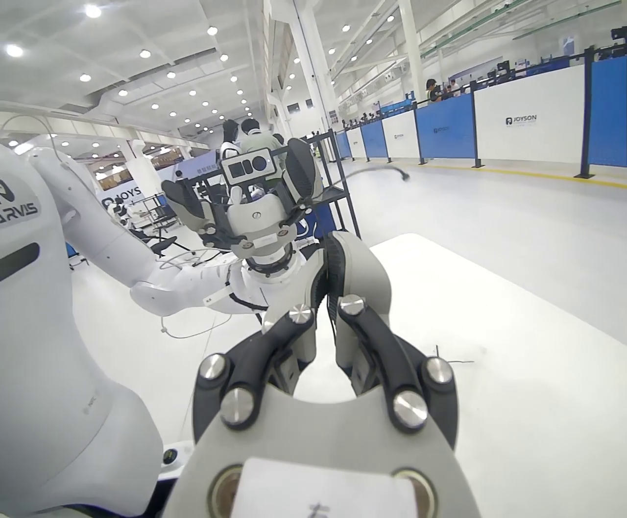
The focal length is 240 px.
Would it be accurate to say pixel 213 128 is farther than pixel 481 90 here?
Yes

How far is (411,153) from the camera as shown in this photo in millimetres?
5068

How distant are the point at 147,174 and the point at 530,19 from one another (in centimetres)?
859.2

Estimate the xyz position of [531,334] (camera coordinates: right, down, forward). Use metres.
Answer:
(0.379, 0.149, 0.407)

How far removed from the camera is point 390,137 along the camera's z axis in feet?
18.11

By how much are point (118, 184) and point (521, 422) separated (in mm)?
8014

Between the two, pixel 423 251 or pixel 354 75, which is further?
pixel 354 75

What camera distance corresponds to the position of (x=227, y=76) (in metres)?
6.00

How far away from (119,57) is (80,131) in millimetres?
1975

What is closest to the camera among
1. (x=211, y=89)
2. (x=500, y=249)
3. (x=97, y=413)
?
(x=97, y=413)

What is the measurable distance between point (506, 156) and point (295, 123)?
200.76 inches

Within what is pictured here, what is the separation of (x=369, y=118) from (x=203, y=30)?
164.30 inches

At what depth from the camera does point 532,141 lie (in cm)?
283.7

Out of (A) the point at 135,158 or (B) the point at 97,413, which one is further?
(A) the point at 135,158

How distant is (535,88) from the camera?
2.54 meters

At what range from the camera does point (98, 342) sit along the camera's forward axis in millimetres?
2227

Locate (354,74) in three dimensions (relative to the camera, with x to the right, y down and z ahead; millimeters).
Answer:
(913, -4713, 6071)

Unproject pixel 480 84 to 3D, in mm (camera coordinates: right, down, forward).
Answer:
(2297, -2394, 3212)

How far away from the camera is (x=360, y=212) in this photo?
3587 mm

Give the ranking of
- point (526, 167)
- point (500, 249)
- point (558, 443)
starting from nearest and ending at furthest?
point (558, 443) < point (500, 249) < point (526, 167)

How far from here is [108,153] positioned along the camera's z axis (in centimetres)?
564.1

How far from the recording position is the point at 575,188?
2.25 m

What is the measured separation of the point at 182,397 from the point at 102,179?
22.950 feet
